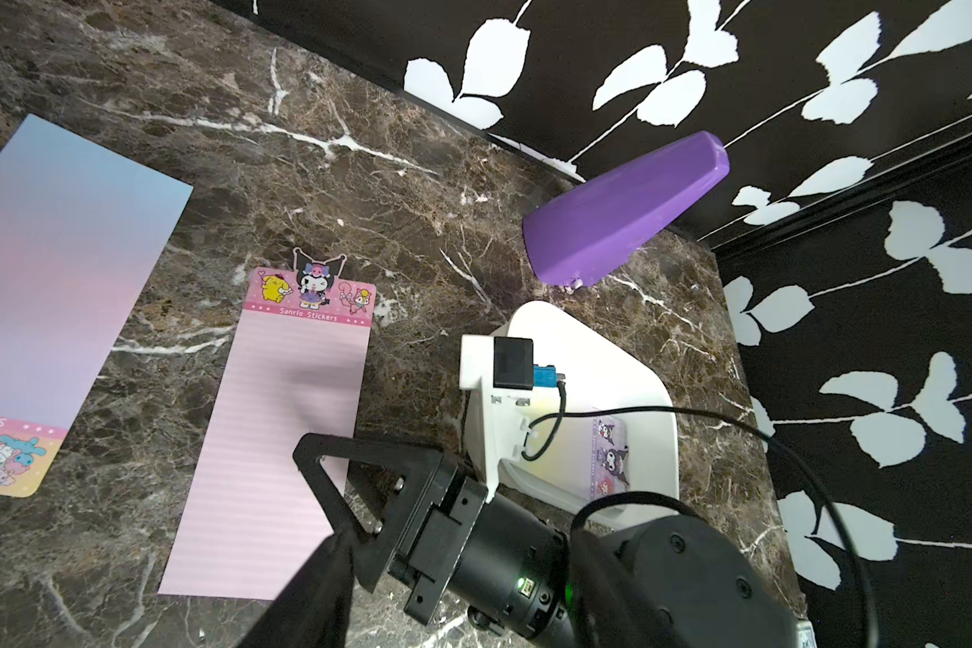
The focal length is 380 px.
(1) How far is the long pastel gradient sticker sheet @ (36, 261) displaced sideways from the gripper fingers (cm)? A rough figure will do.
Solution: 25 left
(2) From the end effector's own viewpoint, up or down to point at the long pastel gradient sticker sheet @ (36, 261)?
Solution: up
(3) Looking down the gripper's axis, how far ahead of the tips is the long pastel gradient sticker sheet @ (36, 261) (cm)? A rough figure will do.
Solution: 16
